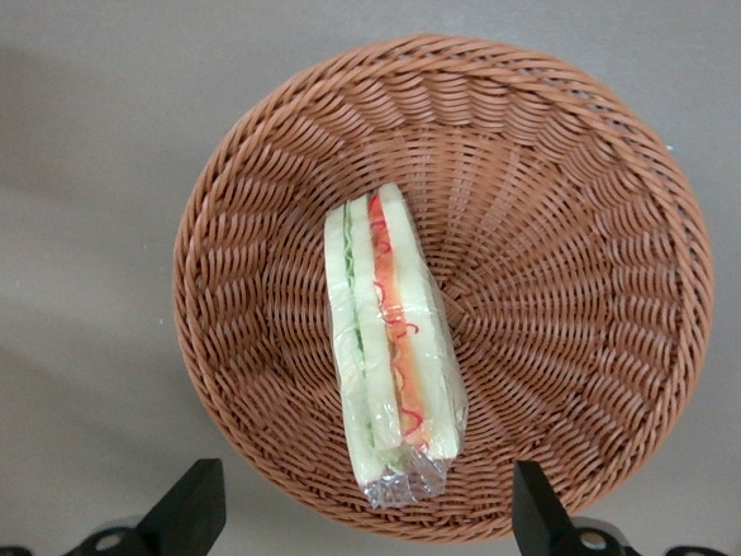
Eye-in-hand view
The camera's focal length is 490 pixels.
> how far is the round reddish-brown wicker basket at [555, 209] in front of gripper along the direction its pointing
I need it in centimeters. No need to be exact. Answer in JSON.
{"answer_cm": 13}
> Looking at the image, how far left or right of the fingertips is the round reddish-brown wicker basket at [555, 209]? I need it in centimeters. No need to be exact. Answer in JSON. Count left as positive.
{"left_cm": -10}
